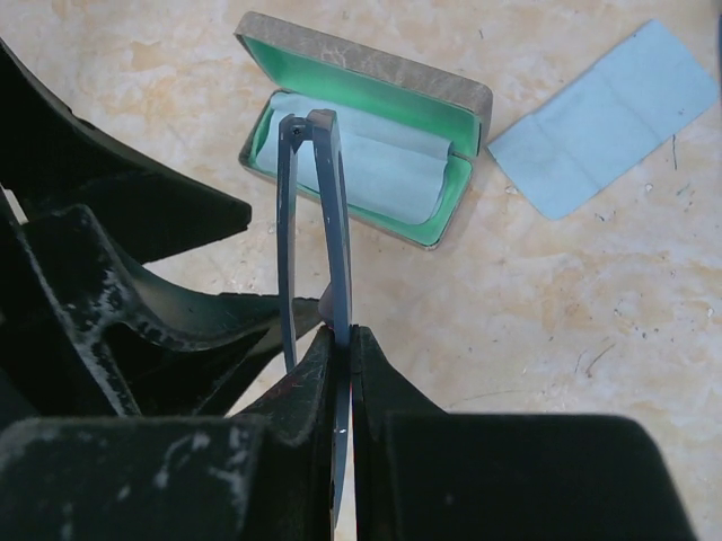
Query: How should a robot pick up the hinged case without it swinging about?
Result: Close the lid first, then grip its sides
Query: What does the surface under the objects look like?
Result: Beige, marbled stone or tile
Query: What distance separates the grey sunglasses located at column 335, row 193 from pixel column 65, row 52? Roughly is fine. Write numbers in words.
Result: forty-three centimetres
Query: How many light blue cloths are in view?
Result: Two
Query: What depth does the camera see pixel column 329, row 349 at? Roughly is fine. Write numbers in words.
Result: twelve centimetres
